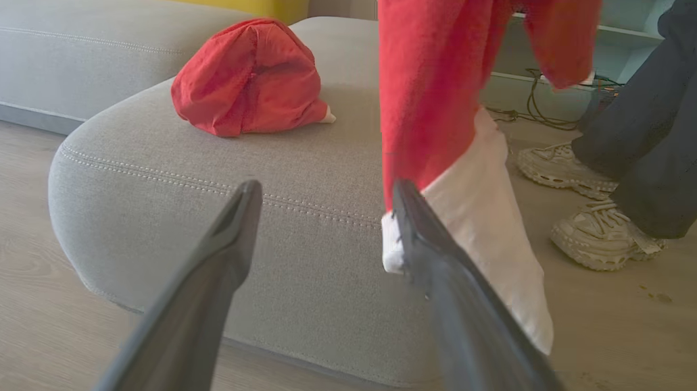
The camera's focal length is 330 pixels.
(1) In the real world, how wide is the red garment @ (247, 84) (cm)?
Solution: It measures about 15.9cm.
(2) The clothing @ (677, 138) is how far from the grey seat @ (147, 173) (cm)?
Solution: Looks like 97.2cm.
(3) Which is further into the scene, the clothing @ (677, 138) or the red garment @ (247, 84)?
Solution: The farther one is the clothing.
